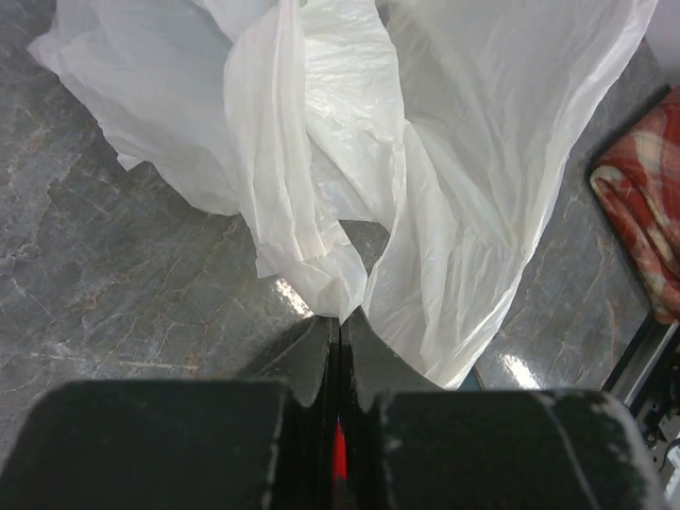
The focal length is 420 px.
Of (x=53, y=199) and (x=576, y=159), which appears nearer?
(x=53, y=199)

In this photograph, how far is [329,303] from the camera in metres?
0.125

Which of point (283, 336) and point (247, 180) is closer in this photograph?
point (247, 180)

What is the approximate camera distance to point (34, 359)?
23.9 centimetres

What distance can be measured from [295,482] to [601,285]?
0.481 m

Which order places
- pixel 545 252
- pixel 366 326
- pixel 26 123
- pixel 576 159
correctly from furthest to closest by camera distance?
pixel 576 159
pixel 545 252
pixel 26 123
pixel 366 326

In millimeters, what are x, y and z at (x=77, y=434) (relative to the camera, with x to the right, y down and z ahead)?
(-20, 13, 31)

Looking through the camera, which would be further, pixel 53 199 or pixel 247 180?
pixel 53 199

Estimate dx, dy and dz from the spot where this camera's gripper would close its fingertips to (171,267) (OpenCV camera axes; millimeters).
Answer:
(-112, -11, 122)

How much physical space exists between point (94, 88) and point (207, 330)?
6.50 inches

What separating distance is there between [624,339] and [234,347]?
1.367 ft

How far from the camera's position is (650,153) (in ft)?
1.454

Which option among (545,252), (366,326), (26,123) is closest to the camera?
(366,326)

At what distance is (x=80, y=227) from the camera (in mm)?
251

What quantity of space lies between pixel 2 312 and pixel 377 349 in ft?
0.800

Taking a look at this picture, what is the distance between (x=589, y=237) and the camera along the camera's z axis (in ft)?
1.433

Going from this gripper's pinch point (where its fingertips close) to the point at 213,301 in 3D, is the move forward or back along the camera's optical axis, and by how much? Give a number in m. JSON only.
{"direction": "forward", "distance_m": 0.131}

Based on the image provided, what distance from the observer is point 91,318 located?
251 millimetres

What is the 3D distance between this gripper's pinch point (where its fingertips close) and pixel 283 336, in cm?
16.0

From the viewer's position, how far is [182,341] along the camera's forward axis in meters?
0.271

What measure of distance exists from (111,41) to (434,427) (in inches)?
11.98

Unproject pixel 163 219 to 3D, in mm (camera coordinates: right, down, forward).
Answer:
(-120, -24, 271)

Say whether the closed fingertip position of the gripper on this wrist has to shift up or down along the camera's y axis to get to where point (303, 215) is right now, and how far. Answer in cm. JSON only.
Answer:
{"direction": "up", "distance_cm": 3.1}

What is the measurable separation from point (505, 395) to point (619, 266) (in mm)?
511

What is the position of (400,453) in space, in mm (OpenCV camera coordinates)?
(4, 15, 31)

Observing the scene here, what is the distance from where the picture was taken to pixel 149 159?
0.264 metres

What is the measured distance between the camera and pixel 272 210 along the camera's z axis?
0.413 ft
